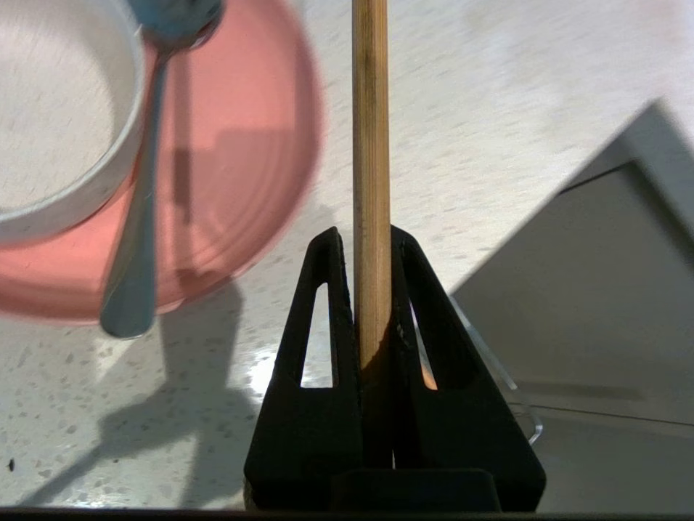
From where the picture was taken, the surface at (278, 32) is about 0.240 metres away.
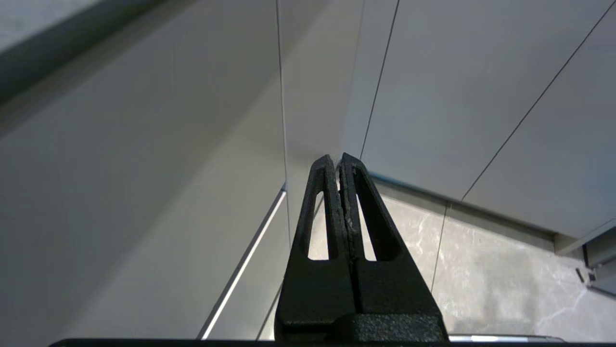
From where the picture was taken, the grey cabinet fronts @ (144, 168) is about 0.192 metres away.
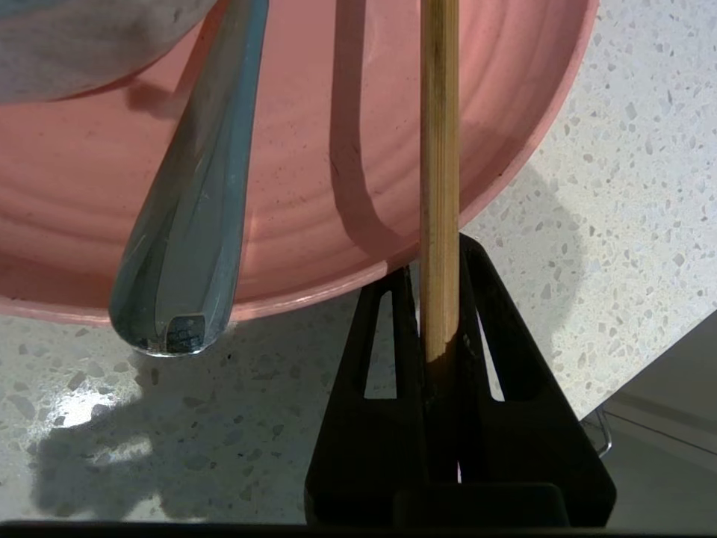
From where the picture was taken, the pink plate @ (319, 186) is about 0.122 metres away.
